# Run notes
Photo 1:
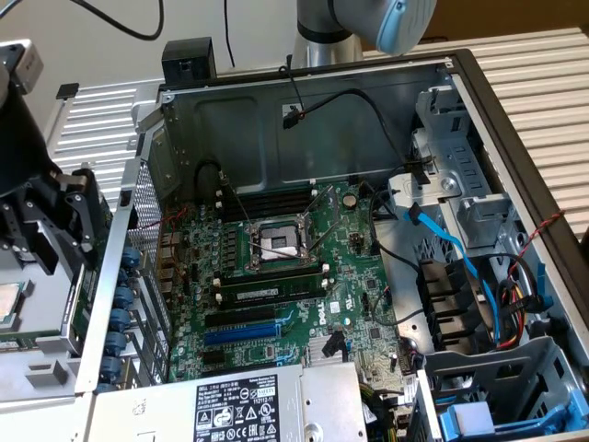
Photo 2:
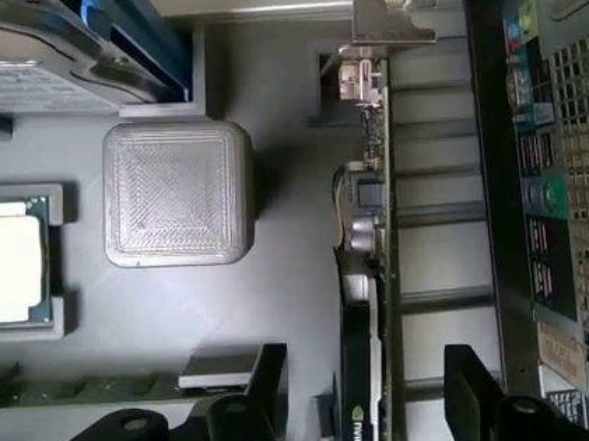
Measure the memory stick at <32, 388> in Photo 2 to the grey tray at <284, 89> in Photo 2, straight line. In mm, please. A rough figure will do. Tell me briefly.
Straight line: 165 millimetres.

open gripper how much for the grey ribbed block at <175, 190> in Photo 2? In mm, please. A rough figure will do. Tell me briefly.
Probably around 29 millimetres.

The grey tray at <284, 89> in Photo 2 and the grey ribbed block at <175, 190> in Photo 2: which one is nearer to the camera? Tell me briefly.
It looks like the grey ribbed block is nearer.

